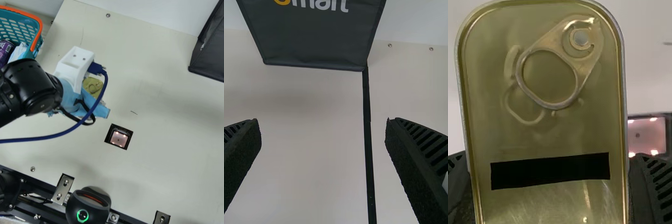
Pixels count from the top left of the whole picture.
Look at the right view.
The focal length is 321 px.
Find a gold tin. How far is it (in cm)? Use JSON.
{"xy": [545, 133], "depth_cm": 11.2}
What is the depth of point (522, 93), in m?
0.11
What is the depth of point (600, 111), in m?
0.11
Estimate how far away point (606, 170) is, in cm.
11.5
